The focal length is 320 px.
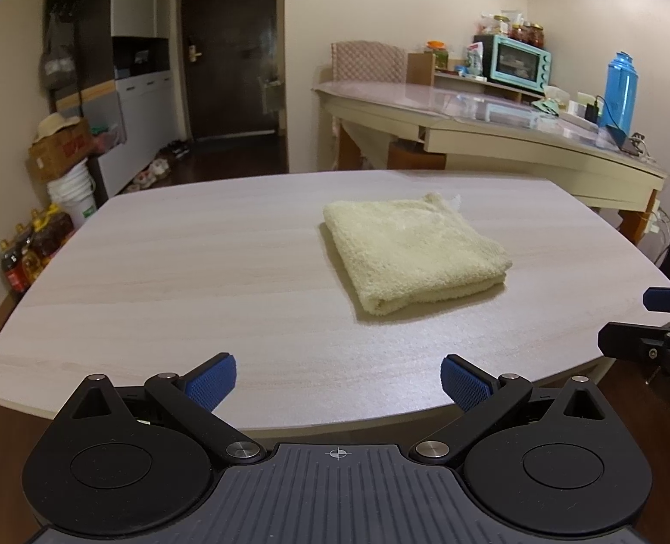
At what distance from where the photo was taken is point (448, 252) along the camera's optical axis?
0.261 meters

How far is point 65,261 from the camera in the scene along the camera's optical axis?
28.2cm

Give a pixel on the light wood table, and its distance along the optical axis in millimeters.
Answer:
(186, 270), 272 millimeters

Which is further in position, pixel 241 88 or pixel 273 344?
pixel 241 88

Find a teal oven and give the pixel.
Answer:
[520, 63]

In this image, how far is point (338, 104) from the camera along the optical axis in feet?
2.043

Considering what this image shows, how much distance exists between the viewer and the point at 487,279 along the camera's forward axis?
24.4cm

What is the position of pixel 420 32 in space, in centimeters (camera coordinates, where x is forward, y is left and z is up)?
(146.9, -50.2, 141.9)

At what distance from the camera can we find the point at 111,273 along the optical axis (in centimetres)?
26.7

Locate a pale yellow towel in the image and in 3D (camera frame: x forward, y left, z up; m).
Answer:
(416, 248), at (0.265, -0.069, 0.020)

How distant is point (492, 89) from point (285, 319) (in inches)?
79.15

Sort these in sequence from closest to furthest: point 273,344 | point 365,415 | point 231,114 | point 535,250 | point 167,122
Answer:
1. point 365,415
2. point 273,344
3. point 535,250
4. point 167,122
5. point 231,114

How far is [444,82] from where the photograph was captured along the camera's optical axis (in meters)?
1.558

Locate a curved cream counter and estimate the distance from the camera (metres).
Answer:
(487, 119), 0.486 metres

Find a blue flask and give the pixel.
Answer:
(619, 91)

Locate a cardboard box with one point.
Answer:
(61, 149)

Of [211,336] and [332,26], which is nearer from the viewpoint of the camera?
[211,336]

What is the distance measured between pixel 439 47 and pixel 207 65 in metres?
2.403

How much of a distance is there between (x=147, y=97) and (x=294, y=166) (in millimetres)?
1547

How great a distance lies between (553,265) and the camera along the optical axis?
0.936ft

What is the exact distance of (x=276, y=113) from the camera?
2.946 meters

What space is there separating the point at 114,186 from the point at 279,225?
2.125m

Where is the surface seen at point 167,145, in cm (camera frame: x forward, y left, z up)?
(262.6, 160.7, 121.6)
